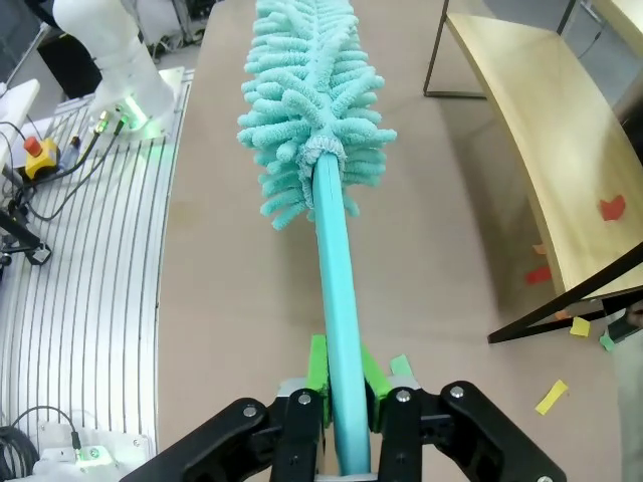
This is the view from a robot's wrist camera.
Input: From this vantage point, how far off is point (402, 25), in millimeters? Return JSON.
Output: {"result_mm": 635}
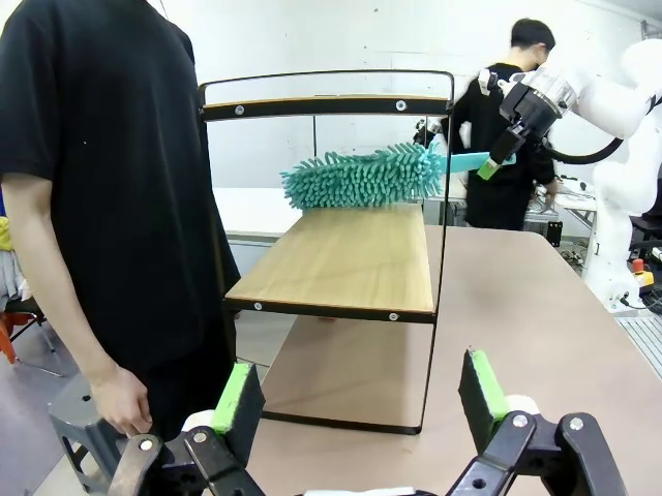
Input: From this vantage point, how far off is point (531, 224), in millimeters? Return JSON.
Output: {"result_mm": 1889}
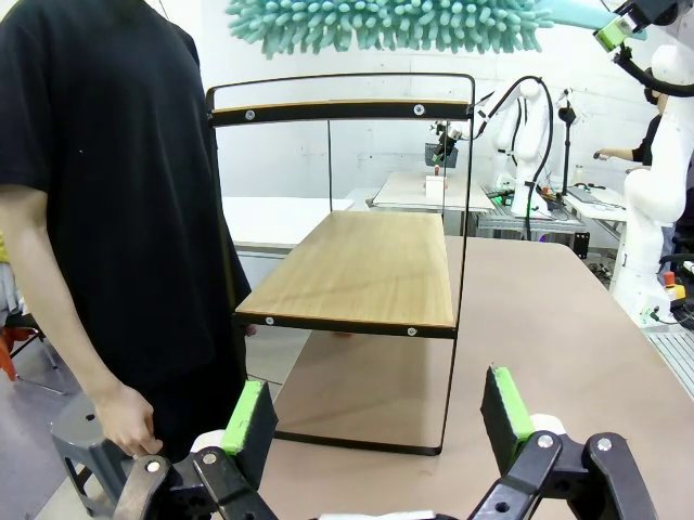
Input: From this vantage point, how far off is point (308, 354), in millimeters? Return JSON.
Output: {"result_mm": 557}
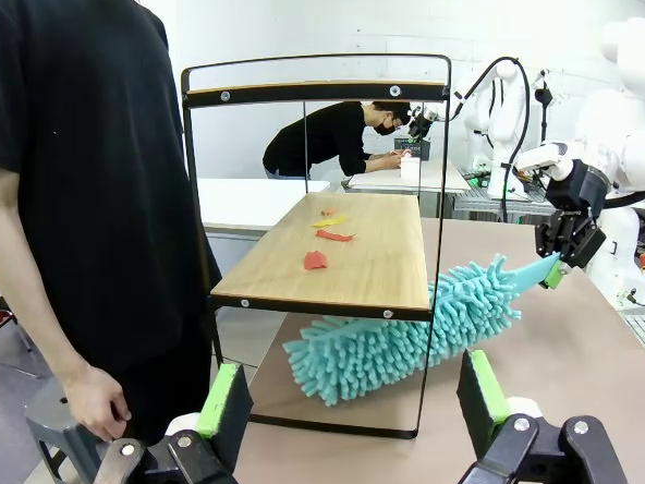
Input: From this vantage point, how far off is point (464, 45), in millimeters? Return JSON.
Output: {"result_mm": 2998}
